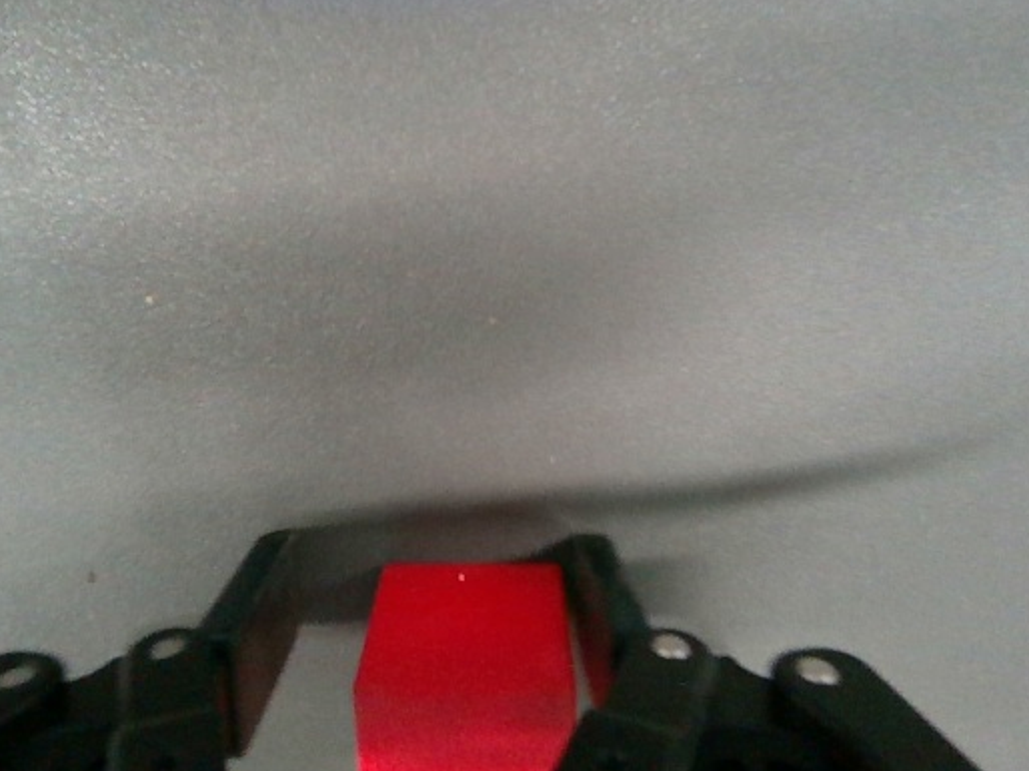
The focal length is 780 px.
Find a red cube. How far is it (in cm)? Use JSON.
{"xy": [465, 671], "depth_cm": 12.4}
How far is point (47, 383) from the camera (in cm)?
14.2
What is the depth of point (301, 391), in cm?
14.1
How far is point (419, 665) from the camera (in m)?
0.125
